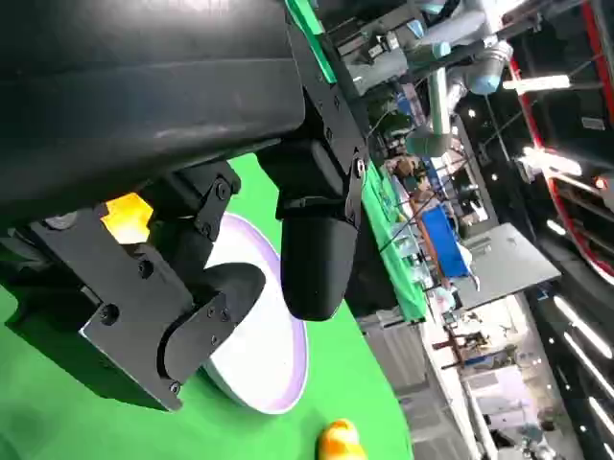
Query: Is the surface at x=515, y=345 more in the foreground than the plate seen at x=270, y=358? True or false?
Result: False.
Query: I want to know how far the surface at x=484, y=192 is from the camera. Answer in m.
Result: 5.58 metres.
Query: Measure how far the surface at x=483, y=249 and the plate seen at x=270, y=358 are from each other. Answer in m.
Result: 1.46 metres.
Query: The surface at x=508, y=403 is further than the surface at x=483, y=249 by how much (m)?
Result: 2.37 metres.
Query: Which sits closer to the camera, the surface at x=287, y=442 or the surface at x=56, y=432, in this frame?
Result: The surface at x=56, y=432.
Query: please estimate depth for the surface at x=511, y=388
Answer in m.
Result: 4.00 metres.
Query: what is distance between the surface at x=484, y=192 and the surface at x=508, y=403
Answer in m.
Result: 2.95 metres.
